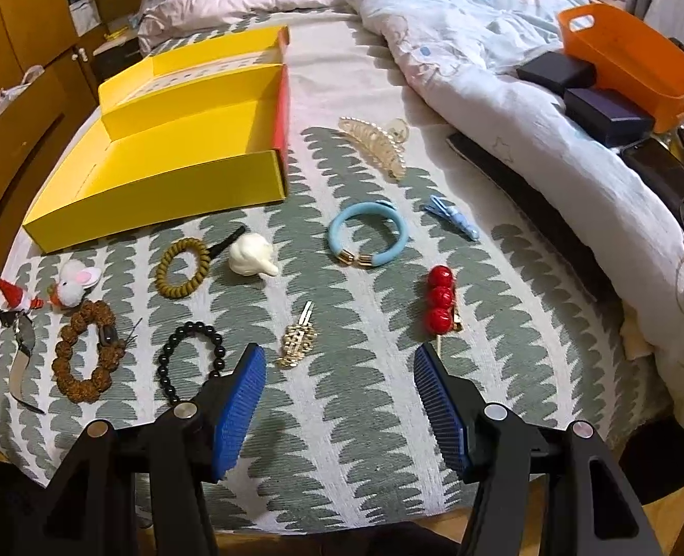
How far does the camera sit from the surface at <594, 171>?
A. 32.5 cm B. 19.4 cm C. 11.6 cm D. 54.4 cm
B
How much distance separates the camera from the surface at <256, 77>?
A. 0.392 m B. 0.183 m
A
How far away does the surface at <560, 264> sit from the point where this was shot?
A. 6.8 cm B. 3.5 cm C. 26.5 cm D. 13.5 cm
C
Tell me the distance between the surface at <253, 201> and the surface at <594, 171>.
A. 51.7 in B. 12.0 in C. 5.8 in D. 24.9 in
B
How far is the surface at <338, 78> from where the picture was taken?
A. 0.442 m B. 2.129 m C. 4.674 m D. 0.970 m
A
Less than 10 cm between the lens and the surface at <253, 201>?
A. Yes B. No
B
